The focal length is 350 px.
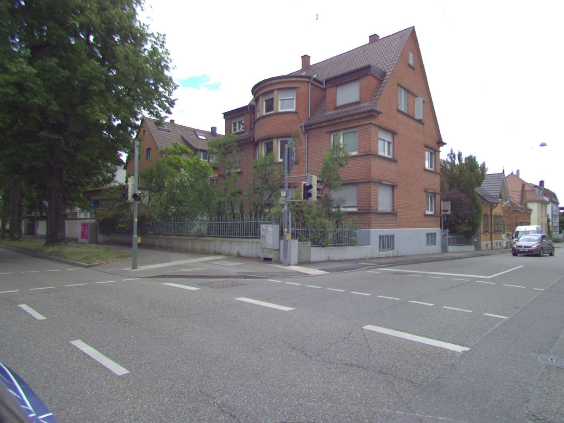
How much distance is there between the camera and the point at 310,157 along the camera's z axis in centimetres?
2001

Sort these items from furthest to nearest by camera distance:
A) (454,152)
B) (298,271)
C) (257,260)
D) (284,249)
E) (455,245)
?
(454,152), (455,245), (257,260), (284,249), (298,271)

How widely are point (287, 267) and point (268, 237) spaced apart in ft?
4.71

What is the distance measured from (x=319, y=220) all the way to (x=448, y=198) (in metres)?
16.8

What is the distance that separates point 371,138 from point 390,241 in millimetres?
5447

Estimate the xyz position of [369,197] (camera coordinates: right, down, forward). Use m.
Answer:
(4.40, -0.66, 17.36)

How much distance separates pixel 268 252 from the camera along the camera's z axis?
1318 cm

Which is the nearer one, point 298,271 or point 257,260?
point 298,271

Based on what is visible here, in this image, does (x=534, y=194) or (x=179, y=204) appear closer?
(x=179, y=204)

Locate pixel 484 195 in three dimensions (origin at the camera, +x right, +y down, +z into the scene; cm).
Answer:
(1958, -149, 3327)

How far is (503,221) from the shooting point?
38.3m

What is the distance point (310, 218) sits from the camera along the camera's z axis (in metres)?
14.3

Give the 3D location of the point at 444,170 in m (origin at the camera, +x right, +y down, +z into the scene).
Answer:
(14.20, -3.52, 30.11)

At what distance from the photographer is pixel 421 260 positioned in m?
18.4

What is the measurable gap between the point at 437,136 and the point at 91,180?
74.4 feet

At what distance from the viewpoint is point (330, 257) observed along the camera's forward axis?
14523mm

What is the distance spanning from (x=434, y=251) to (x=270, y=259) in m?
14.7

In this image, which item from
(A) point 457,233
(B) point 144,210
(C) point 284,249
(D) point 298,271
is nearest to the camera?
(D) point 298,271

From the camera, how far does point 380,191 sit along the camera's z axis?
18.3 m

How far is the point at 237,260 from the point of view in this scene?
1427cm

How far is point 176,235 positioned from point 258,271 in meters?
10.1

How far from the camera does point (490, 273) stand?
1258 centimetres

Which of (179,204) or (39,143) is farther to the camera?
(179,204)
